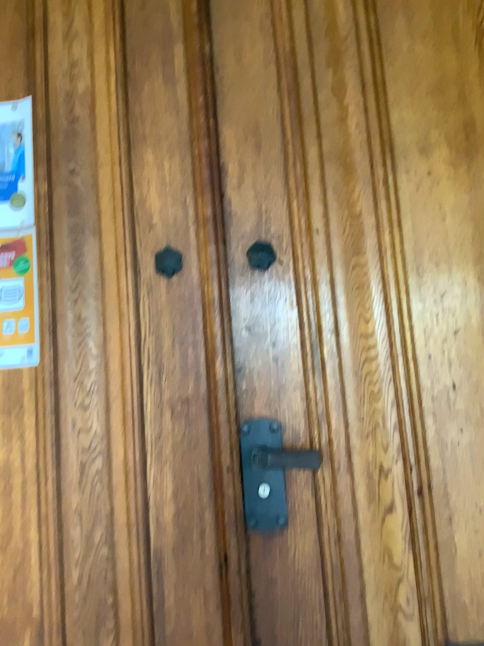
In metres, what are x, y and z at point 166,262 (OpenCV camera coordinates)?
(-0.16, -0.12, 1.17)

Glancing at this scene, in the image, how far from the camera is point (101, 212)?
1189 mm

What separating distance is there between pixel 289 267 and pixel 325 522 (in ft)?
1.72

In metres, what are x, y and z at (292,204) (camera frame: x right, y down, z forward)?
(0.11, -0.24, 1.15)

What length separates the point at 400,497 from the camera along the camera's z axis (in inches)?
41.3

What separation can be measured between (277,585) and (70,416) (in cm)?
55

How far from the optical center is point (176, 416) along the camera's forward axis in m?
1.13

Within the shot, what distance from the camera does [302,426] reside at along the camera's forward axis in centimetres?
110

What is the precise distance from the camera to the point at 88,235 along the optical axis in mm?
1196

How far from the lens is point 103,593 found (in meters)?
1.10

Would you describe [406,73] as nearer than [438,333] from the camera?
No

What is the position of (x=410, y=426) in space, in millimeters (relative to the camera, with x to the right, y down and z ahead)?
(337, 219, 1063)

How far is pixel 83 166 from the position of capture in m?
1.22

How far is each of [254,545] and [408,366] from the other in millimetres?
477

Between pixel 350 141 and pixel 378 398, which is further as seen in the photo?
pixel 350 141

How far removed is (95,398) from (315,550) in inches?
21.6

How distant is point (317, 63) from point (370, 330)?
606 mm

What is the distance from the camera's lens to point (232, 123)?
1.20 metres

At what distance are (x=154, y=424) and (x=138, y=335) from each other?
0.19 m

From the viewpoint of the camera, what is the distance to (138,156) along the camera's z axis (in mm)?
1205
